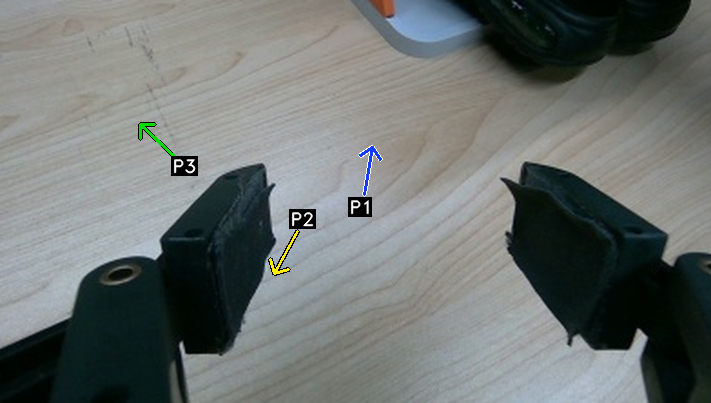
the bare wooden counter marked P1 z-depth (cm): 20.8
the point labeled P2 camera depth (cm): 17.0
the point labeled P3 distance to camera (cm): 20.2
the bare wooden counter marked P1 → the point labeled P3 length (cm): 11.9
